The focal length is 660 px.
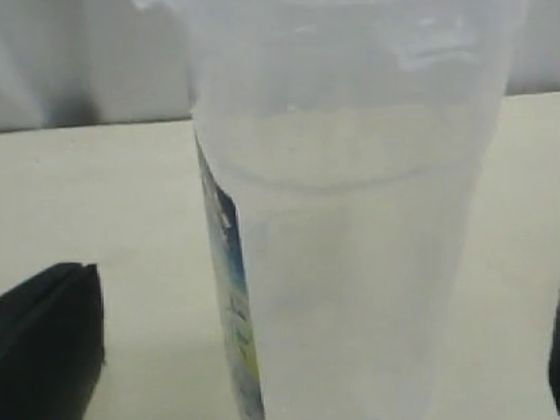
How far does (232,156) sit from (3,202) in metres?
0.241

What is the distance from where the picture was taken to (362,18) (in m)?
0.112

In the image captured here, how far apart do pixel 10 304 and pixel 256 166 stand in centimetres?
6.2

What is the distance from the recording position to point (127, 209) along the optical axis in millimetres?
339

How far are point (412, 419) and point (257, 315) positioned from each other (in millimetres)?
81

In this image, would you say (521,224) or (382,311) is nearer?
(382,311)

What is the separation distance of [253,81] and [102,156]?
0.268 m

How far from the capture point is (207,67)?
12.8cm

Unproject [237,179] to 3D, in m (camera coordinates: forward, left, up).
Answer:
(0.145, 0.009, 0.007)

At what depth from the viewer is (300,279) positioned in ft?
0.523

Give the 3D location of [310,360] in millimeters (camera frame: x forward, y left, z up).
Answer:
(179, -8, -40)

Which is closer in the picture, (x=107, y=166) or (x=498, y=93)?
(x=107, y=166)

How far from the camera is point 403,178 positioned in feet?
0.460

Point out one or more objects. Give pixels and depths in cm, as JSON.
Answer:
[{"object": "tall tapered translucent plastic jug", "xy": [338, 51], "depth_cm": 11.5}]

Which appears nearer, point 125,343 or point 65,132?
point 125,343

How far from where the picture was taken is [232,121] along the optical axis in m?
0.134

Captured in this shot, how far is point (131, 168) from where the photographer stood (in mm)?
366

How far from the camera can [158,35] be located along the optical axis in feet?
1.204
